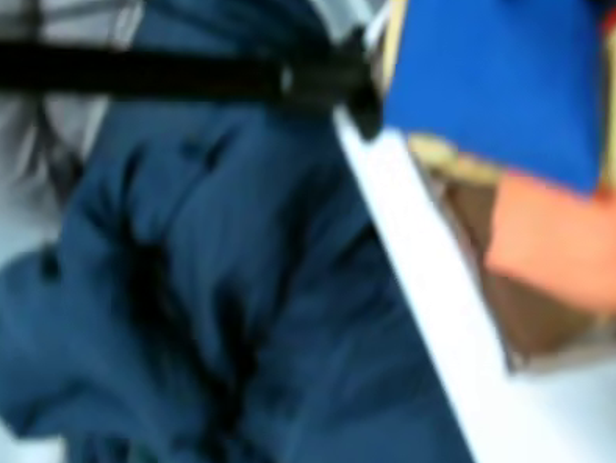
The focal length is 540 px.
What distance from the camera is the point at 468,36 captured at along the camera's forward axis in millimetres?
125

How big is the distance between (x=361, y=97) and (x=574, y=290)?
18.3 cm

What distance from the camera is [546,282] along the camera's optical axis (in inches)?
6.26

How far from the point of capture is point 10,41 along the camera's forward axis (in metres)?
0.229

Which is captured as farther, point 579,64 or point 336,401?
point 336,401

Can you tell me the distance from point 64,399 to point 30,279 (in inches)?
6.90

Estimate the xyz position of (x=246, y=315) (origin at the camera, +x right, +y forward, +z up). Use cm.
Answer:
(-5.4, 48.4, -7.4)

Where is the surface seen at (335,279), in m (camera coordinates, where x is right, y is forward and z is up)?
(0.023, 0.459, -0.041)

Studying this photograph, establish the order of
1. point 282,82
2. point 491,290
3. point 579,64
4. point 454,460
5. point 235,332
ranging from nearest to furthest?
1. point 579,64
2. point 491,290
3. point 282,82
4. point 454,460
5. point 235,332

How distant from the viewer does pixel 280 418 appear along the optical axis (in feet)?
1.578

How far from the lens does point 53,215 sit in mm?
949

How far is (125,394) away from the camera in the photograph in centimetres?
52.5

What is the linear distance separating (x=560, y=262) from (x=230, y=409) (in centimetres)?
43.5

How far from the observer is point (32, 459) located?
0.953 m

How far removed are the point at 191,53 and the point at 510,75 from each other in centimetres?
18.2

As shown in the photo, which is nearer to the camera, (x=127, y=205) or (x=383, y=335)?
(x=383, y=335)

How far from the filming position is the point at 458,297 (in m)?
0.287

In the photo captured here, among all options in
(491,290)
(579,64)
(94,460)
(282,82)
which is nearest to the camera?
(579,64)

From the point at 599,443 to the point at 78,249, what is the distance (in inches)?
19.32

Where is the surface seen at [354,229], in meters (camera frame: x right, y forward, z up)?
(0.038, 0.448, 0.002)

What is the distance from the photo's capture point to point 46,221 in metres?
0.949

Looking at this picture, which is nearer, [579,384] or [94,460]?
[579,384]

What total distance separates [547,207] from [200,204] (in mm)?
405
